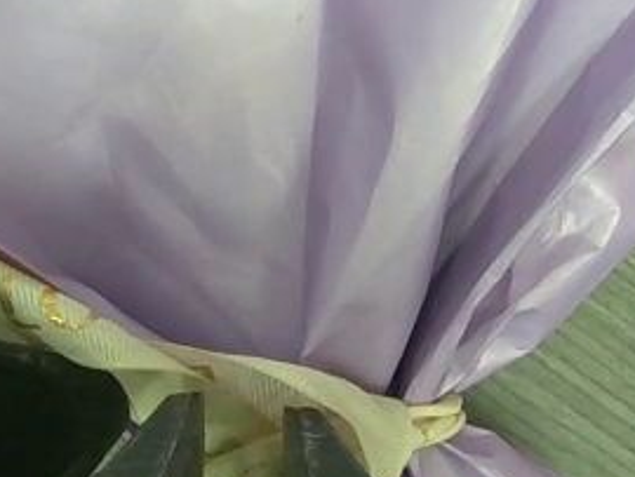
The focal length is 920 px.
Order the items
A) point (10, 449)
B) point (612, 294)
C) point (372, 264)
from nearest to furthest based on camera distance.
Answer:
point (10, 449) < point (372, 264) < point (612, 294)

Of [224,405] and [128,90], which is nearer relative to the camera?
[224,405]

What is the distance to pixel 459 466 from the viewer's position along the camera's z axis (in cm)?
18.9

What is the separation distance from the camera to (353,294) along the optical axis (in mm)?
164

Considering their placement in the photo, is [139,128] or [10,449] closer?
[10,449]

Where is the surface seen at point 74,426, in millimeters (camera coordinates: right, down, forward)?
(-39, 30, 142)

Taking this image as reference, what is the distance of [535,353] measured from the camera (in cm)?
20.7

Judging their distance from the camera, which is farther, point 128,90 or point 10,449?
point 128,90

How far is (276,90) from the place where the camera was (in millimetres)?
171

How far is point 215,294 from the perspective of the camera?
18.3 centimetres

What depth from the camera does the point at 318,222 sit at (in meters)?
0.171

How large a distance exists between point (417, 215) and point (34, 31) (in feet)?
0.260

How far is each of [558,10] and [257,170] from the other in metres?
0.060

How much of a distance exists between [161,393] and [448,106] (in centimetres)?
6.5

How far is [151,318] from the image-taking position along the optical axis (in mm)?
184

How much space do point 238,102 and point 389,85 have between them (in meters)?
0.031

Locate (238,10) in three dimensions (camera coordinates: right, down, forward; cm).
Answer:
(-1.5, -4.1, 17.0)

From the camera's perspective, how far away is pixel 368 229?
161 millimetres

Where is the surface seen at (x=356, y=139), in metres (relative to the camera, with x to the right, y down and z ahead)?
(0.006, -0.017, 0.163)

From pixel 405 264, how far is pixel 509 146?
2.6 centimetres

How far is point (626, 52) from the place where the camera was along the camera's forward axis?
148 millimetres

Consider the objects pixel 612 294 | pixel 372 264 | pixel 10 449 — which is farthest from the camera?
pixel 612 294
